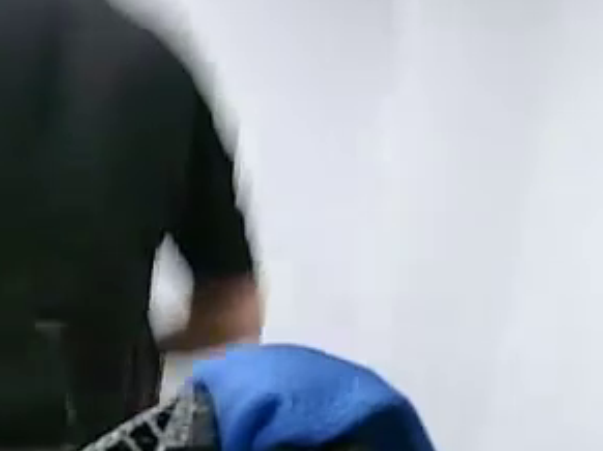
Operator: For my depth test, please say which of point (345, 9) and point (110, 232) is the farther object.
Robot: Point (345, 9).
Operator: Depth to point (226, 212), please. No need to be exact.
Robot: Approx. 3 ft.
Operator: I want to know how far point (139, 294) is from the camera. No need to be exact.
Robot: Approx. 3 ft.
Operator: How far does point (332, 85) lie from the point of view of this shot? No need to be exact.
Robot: Approx. 8 ft.
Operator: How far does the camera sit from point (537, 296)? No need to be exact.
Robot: Approx. 6 ft.
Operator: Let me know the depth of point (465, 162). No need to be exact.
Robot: Approx. 7 ft.
